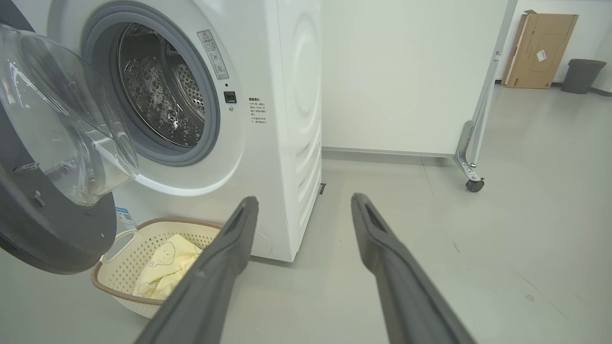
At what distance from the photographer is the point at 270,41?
365 mm

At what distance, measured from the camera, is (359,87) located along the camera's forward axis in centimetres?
98.1

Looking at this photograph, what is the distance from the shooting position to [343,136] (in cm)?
110.3

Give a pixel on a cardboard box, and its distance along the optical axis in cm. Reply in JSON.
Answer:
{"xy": [540, 49], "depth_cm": 230.4}

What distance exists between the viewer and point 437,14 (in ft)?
2.65

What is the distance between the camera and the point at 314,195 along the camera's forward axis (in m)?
0.86

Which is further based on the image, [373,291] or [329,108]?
[329,108]

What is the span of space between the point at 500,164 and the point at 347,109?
2.500 feet

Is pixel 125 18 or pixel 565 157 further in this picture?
pixel 565 157

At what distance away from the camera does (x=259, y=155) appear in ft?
1.56

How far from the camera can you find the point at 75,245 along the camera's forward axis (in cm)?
29.2

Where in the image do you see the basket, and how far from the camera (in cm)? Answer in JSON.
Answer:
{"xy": [119, 268], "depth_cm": 56.5}

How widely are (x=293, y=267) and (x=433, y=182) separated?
2.279 feet

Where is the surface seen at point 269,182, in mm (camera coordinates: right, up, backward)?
(-75, -23, -505)

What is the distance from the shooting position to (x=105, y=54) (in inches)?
19.33

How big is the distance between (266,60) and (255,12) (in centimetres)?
6.7

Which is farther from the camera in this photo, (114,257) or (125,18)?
(114,257)

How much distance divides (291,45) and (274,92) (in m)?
0.12

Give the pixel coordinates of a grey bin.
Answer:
(581, 75)

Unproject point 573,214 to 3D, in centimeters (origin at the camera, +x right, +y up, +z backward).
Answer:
(91.7, -14.8, -77.0)
